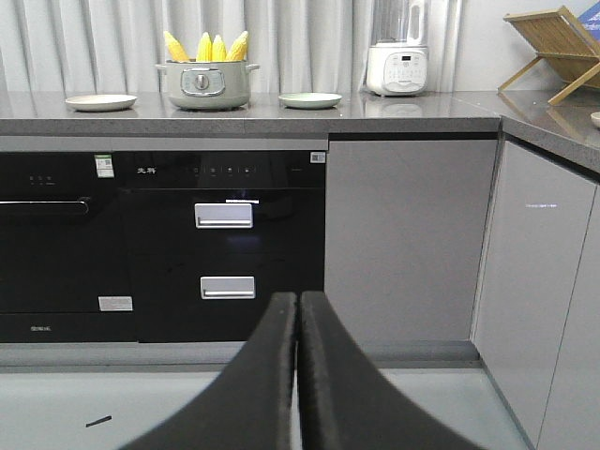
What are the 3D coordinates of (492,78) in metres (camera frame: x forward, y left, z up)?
(1.822, -0.745, 0.513)

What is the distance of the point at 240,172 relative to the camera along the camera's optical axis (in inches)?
51.33

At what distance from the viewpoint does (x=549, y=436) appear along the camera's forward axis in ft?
3.379

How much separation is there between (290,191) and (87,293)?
2.303 ft

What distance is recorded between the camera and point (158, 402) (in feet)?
4.619

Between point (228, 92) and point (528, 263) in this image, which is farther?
point (228, 92)

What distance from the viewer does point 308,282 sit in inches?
56.38

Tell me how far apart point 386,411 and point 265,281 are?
1.381 metres

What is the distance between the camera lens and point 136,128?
49.14 inches

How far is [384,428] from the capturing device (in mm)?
63

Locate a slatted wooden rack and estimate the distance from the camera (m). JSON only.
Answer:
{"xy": [538, 15], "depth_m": 1.444}

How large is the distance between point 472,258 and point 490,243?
85 millimetres

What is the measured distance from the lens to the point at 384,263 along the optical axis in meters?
1.405

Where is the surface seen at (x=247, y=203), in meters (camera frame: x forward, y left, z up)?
(1.339, 0.153, 0.018)

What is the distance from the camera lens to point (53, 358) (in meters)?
1.532

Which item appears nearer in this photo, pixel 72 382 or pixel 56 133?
pixel 56 133

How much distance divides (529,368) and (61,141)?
52.12 inches

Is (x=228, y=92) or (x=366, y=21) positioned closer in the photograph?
(x=228, y=92)
